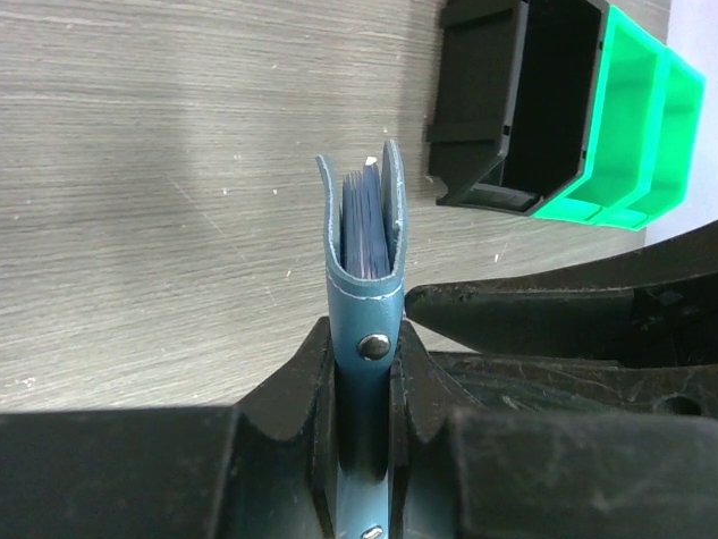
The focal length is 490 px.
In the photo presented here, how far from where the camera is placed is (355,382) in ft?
0.335

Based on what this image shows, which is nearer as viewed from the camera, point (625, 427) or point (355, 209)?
point (625, 427)

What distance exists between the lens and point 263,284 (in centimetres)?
33.0

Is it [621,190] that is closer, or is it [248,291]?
[248,291]

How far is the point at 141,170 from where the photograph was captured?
10.69 inches

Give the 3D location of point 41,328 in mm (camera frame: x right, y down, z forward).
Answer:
(-164, 30, 254)

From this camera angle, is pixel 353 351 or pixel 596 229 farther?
pixel 596 229

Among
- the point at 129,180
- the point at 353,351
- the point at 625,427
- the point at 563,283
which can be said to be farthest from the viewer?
the point at 129,180

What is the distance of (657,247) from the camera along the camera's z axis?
15.2 centimetres

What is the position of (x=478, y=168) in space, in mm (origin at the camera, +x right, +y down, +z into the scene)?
(87, -73, 355)

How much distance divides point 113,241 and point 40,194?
4.1cm

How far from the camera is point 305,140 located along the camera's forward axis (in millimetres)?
332

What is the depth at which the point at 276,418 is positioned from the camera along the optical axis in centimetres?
7.5

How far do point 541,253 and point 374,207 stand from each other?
1.517ft

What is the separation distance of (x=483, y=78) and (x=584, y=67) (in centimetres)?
11.1

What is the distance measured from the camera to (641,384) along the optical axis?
4.97 inches

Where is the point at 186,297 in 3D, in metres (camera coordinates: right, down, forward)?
(-0.104, 0.017, 0.298)

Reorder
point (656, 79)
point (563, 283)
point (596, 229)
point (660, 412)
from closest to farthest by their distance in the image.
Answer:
point (660, 412) < point (563, 283) < point (656, 79) < point (596, 229)

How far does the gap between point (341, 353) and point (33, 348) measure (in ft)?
0.739

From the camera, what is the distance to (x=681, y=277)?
0.459ft

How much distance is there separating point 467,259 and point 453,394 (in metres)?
0.379

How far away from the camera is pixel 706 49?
62.1 centimetres

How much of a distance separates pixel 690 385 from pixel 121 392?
27.7 centimetres
